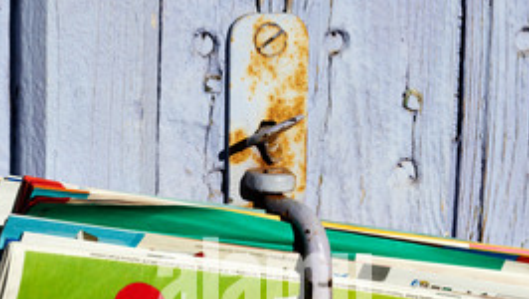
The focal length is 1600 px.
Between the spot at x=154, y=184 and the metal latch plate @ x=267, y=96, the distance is 70 mm.
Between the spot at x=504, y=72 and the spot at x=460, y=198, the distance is 67 mm.
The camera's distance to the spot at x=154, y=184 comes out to 775 mm.
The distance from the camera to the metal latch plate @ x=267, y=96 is 781 mm.
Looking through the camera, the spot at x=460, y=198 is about 814 mm away.
